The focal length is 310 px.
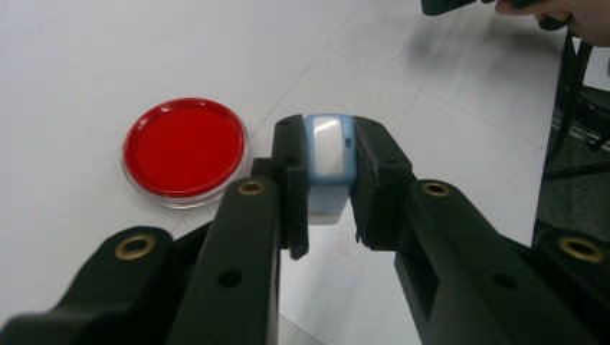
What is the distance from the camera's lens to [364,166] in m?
0.095

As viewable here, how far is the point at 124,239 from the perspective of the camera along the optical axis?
0.207 ft

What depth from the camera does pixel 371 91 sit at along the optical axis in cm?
25.7

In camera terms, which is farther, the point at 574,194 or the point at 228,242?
the point at 574,194

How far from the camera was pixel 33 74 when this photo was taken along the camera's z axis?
0.234m

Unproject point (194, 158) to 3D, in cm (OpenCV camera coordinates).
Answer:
(-7.0, -0.9, 19.7)

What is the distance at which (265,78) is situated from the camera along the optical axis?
0.254 meters

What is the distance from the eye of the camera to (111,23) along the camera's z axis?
0.880 feet

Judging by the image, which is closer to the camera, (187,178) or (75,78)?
(187,178)

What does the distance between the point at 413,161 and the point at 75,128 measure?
0.785 feet

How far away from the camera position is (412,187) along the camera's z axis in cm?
8.1

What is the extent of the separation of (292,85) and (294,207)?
0.602 ft

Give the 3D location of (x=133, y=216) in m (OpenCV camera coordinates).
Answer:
(-0.104, 0.026, 0.188)

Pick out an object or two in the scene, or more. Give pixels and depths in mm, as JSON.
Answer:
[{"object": "red dish", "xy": [183, 150], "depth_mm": 199}]

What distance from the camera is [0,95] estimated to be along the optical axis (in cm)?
22.2

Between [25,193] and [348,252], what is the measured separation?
0.201m

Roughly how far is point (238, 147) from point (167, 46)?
0.129 meters

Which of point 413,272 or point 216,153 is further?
point 216,153
